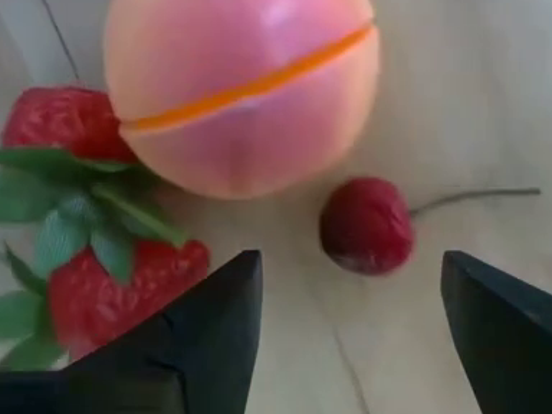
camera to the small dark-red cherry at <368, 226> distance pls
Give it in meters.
About 0.106 m from the camera.
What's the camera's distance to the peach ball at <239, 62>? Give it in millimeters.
Maybe 73 mm.
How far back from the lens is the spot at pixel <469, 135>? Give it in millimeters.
The spot at pixel <469, 135> sits about 116 mm away.
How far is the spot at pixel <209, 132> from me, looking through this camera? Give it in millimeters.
Approximately 80 mm.
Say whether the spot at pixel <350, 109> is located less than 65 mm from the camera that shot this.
No
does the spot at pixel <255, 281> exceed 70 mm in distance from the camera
Yes
